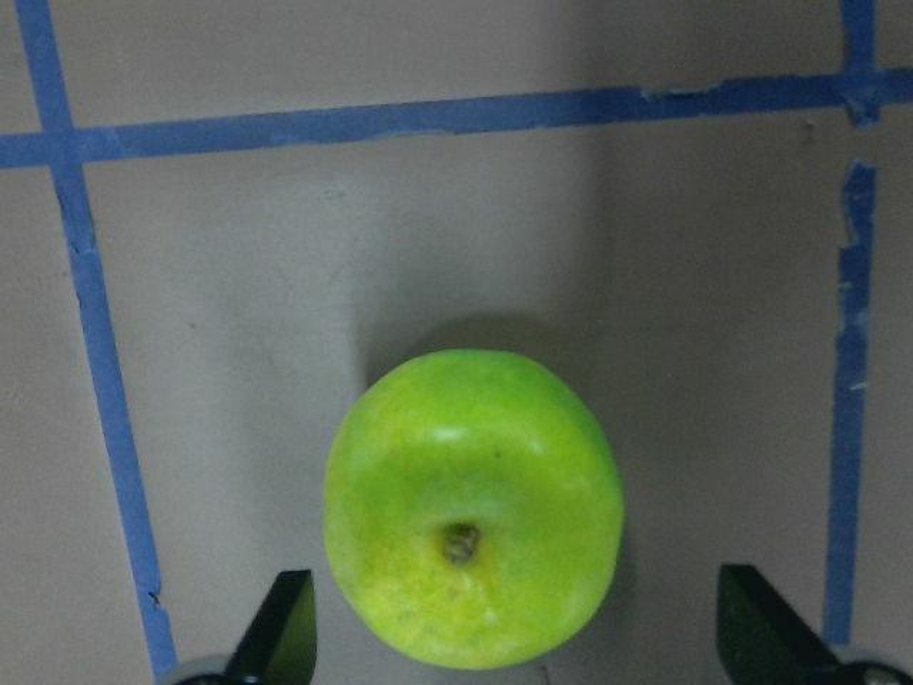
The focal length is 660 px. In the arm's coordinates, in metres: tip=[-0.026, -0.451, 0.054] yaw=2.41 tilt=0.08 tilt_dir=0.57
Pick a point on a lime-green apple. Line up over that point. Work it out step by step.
Lime-green apple: at (474, 505)
Spot straight below the gripper: (511, 582)
Error right in the image ≈ -0.008 m
Error up in the image ≈ 0.020 m
Image right, in the arm's axes = (cos(yaw), sin(yaw)) = (cos(2.41), sin(2.41)) = (-0.744, 0.668)
Image up, in the arm's axes = (-sin(yaw), cos(yaw)) = (-0.668, -0.744)
Move = error right · image right + error up · image up = -0.008 · (-0.744, 0.668) + 0.020 · (-0.668, -0.744) = (-0.007, -0.020) m
Target = tip + move = (-0.026, -0.451) + (-0.007, -0.020) = (-0.033, -0.471) m
Distance to move = √((-0.007)² + (-0.020)²) = 0.021 m
Lined up before the move (within 0.02 m)? 0.021 ≥ 0.02, so no
